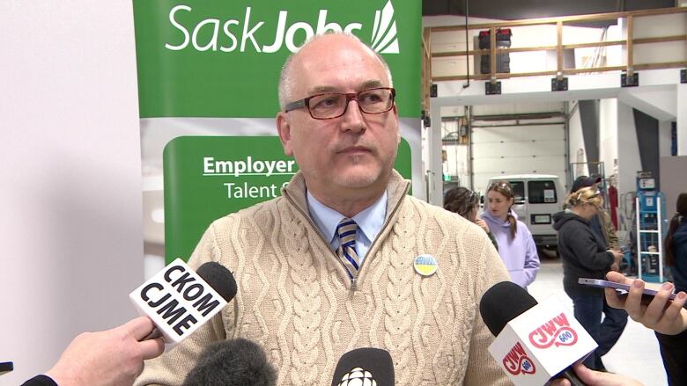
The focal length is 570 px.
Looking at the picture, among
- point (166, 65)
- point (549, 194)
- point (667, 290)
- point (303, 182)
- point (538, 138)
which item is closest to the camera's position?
point (667, 290)

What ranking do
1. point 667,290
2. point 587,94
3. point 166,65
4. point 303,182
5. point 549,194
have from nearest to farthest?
point 667,290
point 303,182
point 166,65
point 587,94
point 549,194

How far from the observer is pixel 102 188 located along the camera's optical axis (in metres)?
2.21

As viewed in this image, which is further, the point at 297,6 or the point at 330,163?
the point at 297,6

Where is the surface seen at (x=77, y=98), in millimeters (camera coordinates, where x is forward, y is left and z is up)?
(2150, 1011, 358)

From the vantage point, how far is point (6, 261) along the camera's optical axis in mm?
2100

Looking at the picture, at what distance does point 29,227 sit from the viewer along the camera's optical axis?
2.12 meters

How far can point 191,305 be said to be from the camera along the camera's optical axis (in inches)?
39.3

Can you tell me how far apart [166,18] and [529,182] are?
11.7 metres

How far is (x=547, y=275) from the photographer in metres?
9.91

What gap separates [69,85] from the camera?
2.14 meters

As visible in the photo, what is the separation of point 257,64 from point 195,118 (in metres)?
0.31

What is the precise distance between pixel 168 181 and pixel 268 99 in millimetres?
482

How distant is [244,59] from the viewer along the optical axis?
212 centimetres

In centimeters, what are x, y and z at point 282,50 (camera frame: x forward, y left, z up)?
(213, 23, 54)

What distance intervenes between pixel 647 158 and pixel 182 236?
11.7m

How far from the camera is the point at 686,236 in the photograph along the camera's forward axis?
407 centimetres

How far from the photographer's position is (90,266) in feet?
7.24

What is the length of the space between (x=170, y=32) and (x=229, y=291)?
4.22 ft

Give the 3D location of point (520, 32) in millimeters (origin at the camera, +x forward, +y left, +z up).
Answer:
(13148, -4118, 3740)

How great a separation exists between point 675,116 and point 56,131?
1060cm

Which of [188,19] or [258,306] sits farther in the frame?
[188,19]

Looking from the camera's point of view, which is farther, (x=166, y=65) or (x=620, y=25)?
(x=620, y=25)
